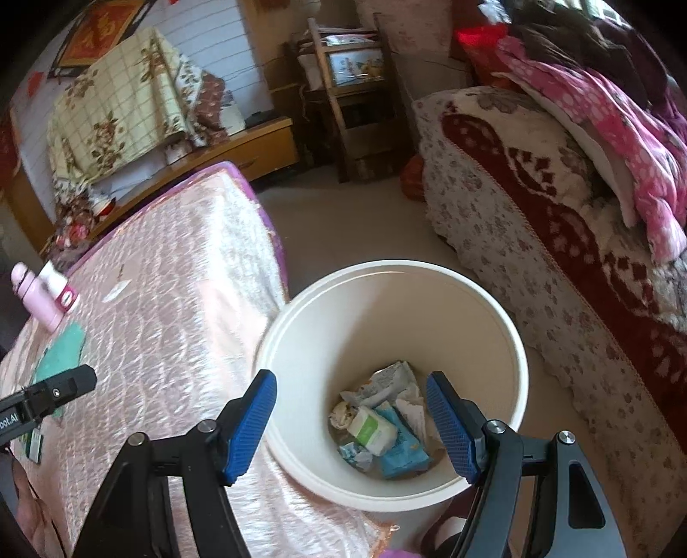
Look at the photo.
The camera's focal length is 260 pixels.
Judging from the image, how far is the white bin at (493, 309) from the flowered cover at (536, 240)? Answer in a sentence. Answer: I get 259 millimetres.
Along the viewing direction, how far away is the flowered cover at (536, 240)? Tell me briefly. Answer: About 378 millimetres from the camera.
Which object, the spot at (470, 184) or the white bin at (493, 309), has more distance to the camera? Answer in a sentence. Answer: That would be the spot at (470, 184).
